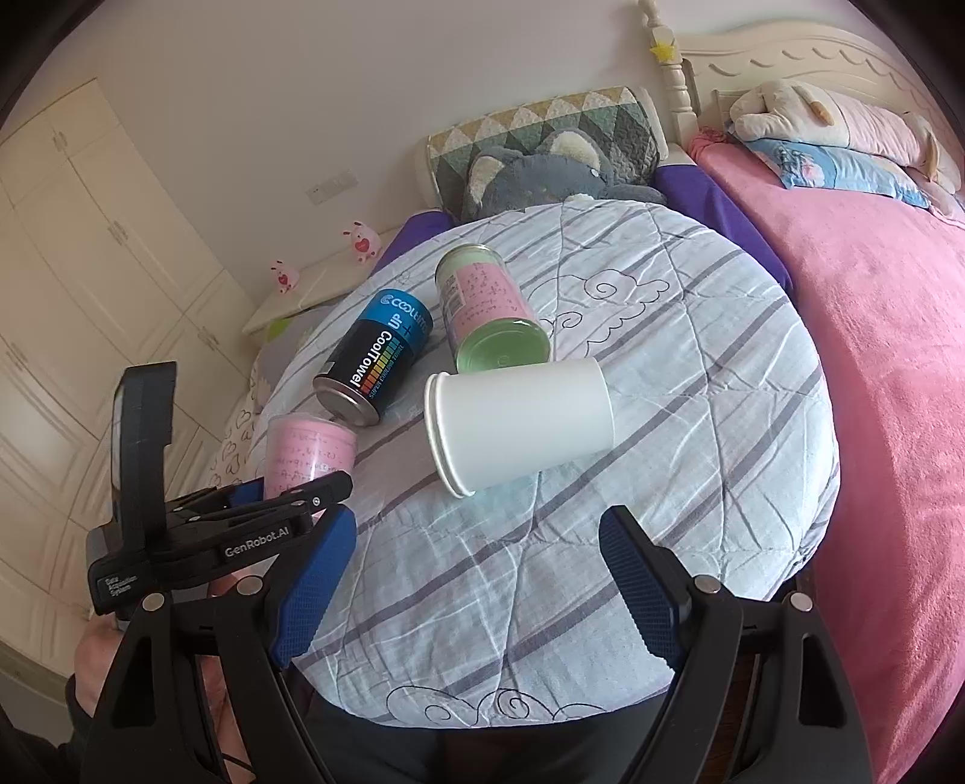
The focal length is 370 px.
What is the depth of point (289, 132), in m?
1.031
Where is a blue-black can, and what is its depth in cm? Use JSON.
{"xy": [363, 374], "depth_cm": 27.5}
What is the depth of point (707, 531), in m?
0.156
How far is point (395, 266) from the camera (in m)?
0.497
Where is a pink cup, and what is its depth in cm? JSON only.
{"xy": [309, 447], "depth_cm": 21.9}
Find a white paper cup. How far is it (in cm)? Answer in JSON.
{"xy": [507, 423], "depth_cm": 18.3}
